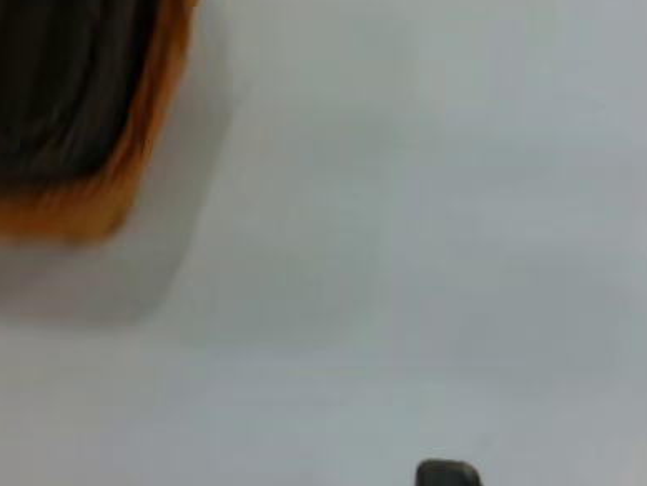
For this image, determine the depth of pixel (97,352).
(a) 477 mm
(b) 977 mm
a
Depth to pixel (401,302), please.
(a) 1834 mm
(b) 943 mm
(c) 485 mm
c
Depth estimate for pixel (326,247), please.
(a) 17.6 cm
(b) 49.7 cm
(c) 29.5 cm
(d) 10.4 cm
b
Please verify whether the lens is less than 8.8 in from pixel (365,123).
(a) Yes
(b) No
b
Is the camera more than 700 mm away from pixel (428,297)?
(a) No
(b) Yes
a
